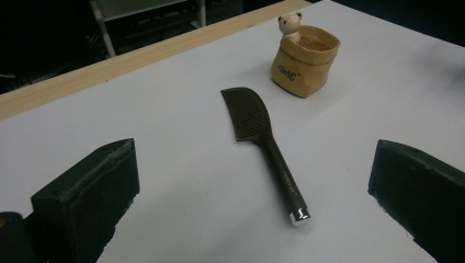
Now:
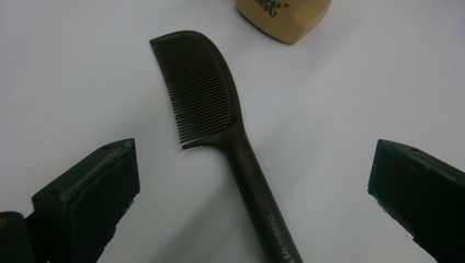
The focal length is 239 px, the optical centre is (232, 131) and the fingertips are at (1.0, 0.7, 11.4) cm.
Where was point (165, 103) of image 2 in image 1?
[227, 120]
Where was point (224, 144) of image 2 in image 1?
[260, 140]
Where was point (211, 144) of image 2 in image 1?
[252, 140]
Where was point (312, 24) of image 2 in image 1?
[316, 86]
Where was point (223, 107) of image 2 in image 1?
[260, 122]
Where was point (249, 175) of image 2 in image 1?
[274, 154]
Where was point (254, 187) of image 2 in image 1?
[277, 160]
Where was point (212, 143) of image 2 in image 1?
[253, 139]
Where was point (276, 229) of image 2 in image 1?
[287, 178]
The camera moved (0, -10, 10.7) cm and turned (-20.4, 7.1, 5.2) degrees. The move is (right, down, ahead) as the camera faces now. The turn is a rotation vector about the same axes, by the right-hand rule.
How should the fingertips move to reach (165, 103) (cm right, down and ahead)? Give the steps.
In image 1: (227, 120)
Lens distortion: small
Without the rotation = (227, 120) rotated by (20.4, -7.1, -5.2) degrees = (190, 31)
Shift in y = 31 - 103 = -72 px
Pixels from centre = 31 - 131 = -100 px
Depth = (focal length * move down - pixels from centre * move ahead) / shift = (239 * (-10) - (-100) * 10.7) / (-72) = (-2390 - (-1070)) / (-72) = -1320 / (-72) = 18.3 cm
Right of the camera = (x - centre x) * depth / focal length = (165 - 232) * 18.3 / 239 = -5.1 cm
Down from the camera = (y - centre y) * depth / focal length = (103 - 131) * 18.3 / 239 = -2.1 cm
From the fingertips = (right, down, depth) - fingertips = (-5.1, -2.1, 18.3) - (1.0, 0.7, 11.4) = (-6.1, -2.8, 6.9) cm
If I closed now, would that point be between the fingertips? no
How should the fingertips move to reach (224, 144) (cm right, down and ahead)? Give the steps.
In image 1: (260, 140)
Lens distortion: small
Without the rotation = (260, 140) rotated by (20.4, -7.1, -5.2) degrees = (227, 51)
Shift in y = 51 - 144 = -93 px
Pixels from centre = 51 - 131 = -80 px
Depth = (focal length * move down - pixels from centre * move ahead) / shift = (239 * (-10) - (-80) * 10.7) / (-93) = (-2390 - (-856)) / (-93) = -1534 / (-93) = 16.5 cm
Right of the camera = (x - centre x) * depth / focal length = (224 - 232) * 16.5 / 239 = -0.6 cm
Down from the camera = (y - centre y) * depth / focal length = (144 - 131) * 16.5 / 239 = 0.9 cm
From the fingertips = (right, down, depth) - fingertips = (-0.6, 0.9, 16.5) - (1.0, 0.7, 11.4) = (-1.6, 0.2, 5.1) cm
If I closed now, would that point be between the fingertips? no
